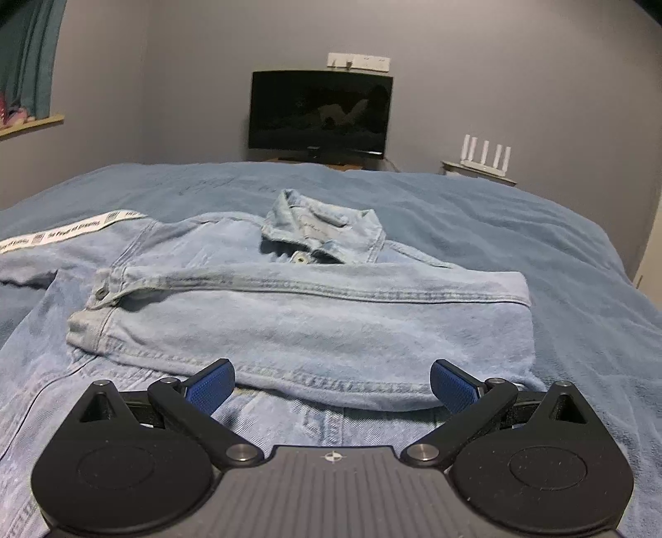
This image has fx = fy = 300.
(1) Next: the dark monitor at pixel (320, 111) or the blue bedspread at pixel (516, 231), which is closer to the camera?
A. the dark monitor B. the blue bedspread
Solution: B. the blue bedspread
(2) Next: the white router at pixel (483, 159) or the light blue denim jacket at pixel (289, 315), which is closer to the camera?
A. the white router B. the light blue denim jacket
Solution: B. the light blue denim jacket
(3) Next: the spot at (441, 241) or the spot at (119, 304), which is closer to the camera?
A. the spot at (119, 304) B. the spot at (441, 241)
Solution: A. the spot at (119, 304)
